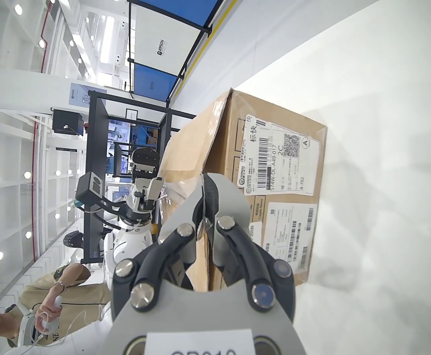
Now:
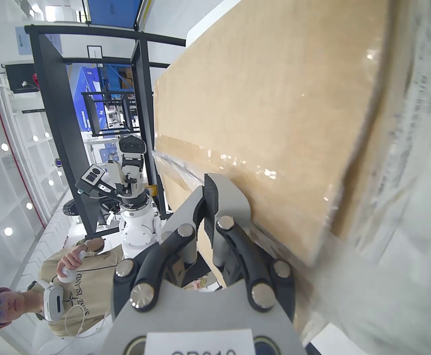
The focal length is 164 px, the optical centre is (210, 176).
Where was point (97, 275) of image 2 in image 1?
[77, 310]
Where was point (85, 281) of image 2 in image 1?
[64, 315]
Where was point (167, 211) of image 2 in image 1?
hidden
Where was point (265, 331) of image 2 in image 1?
on the gripper
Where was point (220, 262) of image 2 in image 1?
on the gripper
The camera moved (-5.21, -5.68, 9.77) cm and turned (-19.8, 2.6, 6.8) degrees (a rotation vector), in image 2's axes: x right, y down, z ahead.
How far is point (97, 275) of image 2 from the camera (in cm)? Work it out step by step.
In image 1: (77, 310)
Lens distortion: too large to triangulate
Depth by eye: about 75.8 cm
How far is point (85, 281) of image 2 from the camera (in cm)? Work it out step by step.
In image 1: (64, 315)
Lens distortion: too large to triangulate
Depth by eye: about 73.6 cm
